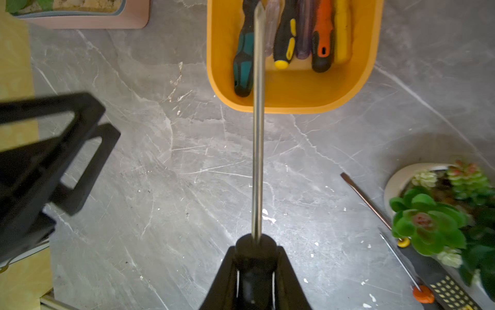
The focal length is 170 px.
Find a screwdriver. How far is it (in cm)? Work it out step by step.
Location: (284, 44)
Edge pixels: (275, 33), (295, 35)
Size in pixels = sqrt((295 - 275)**2 + (35 - 33)**2) = 20 px
Actual size ~ 2.4 cm
Depth = focal length * actual size / size in pixels = 170 * 2.4 / 20 = 20.4 cm
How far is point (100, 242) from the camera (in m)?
0.359
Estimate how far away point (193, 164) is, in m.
0.285
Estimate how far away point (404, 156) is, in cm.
20.9
